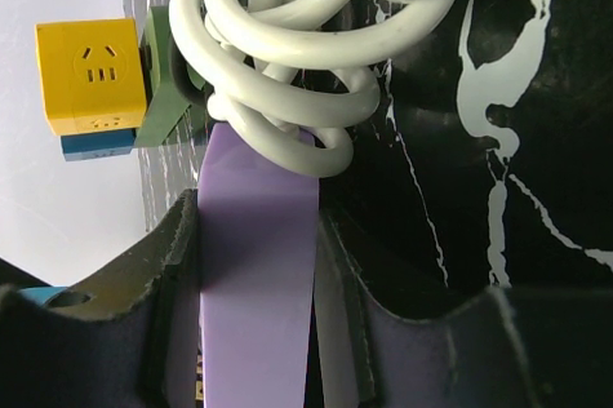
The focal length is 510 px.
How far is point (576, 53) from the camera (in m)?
0.076
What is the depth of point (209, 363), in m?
0.143
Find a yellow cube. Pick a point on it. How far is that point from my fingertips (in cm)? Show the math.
Where the fingertips would meet: pixel (261, 204), depth ≈ 14.9 cm
Yellow cube: pixel (94, 93), depth ≈ 30.0 cm
Ahead = object depth − fingertip depth = 30.0 − 14.9 = 15.1 cm
Right of the fingertips ≈ -10.1 cm
Down from the fingertips ≈ -4.6 cm
Distance = √(ahead² + right² + down²) = √(15.1² + (-10.1)² + (-4.6)²) = 18.7 cm
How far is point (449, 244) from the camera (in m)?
0.109
